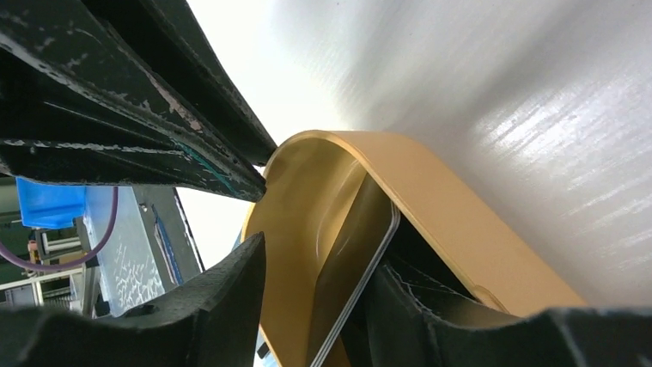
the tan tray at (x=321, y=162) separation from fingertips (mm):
32
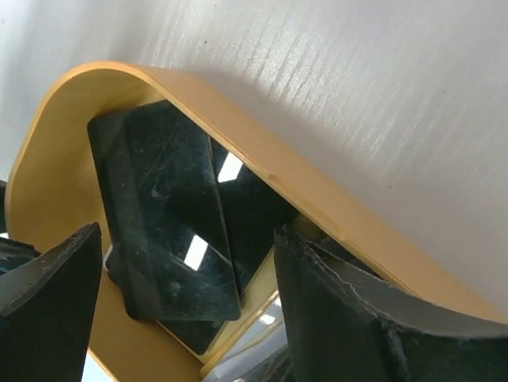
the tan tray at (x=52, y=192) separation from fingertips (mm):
67
